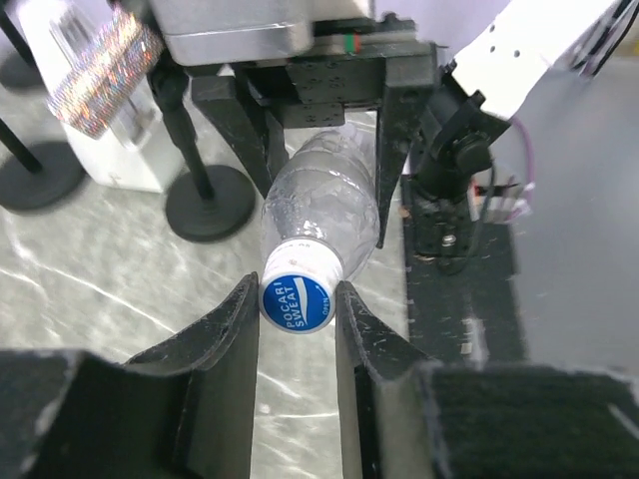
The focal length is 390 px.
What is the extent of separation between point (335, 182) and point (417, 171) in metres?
0.310

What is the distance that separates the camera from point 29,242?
448 millimetres

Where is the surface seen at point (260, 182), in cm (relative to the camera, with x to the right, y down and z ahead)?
(-3.1, -3.2, 21.1)

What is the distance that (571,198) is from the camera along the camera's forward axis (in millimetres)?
478

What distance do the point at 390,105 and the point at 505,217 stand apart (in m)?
0.357

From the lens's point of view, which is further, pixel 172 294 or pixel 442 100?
pixel 172 294

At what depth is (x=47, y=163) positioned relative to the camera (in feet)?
1.596

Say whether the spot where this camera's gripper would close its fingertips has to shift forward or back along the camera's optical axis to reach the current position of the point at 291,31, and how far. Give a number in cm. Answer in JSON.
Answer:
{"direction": "back", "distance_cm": 4.1}

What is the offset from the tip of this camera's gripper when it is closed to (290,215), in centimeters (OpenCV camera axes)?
(-0.6, -2.9, 2.1)

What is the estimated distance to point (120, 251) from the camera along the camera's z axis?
1.450 ft

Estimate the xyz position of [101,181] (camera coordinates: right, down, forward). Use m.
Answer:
(-0.270, -0.076, 0.483)

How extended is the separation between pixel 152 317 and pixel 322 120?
0.953 feet

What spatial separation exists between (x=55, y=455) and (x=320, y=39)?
0.162 m

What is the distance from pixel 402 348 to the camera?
0.081 m

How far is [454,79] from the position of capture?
0.356 meters

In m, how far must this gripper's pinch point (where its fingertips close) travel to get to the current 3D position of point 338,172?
0.067

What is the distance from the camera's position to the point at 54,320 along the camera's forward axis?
15.77 inches

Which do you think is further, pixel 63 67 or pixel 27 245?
pixel 27 245

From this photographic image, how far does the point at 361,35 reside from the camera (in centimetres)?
15.5

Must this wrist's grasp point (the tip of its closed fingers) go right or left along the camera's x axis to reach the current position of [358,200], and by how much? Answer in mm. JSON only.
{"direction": "right", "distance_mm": 25}

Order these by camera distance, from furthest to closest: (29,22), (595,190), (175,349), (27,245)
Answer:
(595,190) → (27,245) → (29,22) → (175,349)

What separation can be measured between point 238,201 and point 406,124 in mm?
314

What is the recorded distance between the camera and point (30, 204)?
0.460 meters

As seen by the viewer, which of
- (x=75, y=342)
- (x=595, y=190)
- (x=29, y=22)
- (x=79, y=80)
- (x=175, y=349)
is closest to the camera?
(x=175, y=349)

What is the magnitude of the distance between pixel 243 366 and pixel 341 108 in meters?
0.170

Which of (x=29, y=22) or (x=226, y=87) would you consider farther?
(x=29, y=22)

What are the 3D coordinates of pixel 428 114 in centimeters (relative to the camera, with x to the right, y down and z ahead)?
(10.7, -12.4, 37.7)
